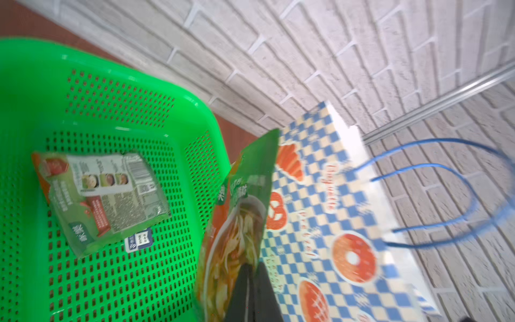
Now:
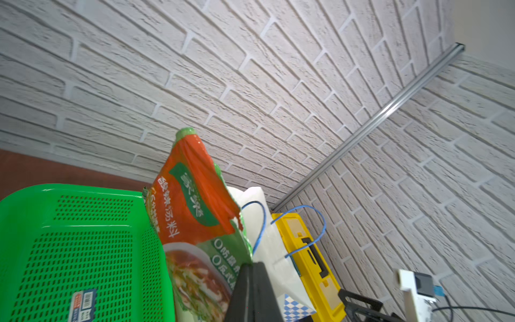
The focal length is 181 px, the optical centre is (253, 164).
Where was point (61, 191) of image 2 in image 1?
[72, 59]
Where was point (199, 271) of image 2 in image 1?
moved
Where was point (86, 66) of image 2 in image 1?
out of view
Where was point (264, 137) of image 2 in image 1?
[349, 63]
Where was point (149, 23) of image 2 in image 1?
out of view
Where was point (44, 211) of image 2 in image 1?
[47, 90]
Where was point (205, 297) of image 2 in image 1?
moved
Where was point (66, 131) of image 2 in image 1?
out of view
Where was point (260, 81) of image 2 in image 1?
out of view
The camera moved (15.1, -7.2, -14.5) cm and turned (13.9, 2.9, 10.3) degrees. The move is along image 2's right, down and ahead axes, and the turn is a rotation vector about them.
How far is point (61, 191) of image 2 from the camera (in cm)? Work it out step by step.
Same point in image 1: (72, 59)
Lens distortion: small, but non-square pixels can throw off triangulation
Depth ~ 35.9 cm
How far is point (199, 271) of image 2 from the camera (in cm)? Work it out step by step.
Same point in image 1: it moved, so can't triangulate
Depth ~ 11.7 cm
